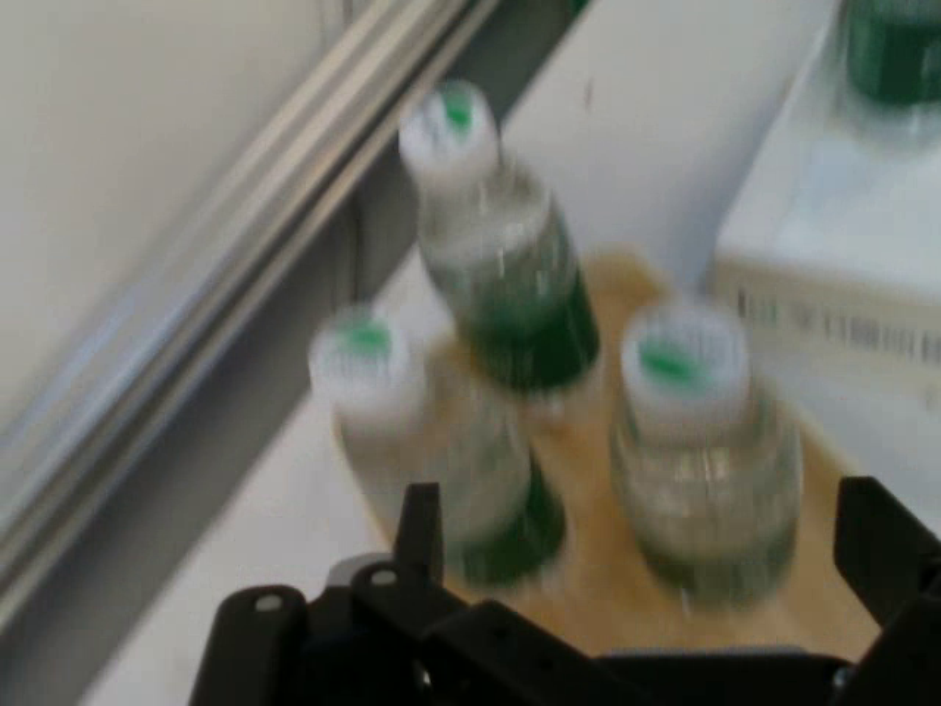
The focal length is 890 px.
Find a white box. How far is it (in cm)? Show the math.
Location: (828, 250)
Opposite edges: (827, 28), (827, 374)
Span in pixels = 374 - 28 = 346 px
Physical span ≈ 16.6 cm
Depth = focal length * physical span / span in pixels = 890 * 16.6 / 346 = 42.7 cm
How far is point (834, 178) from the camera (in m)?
0.468
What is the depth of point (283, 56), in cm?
64.0
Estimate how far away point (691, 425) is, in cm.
23.2
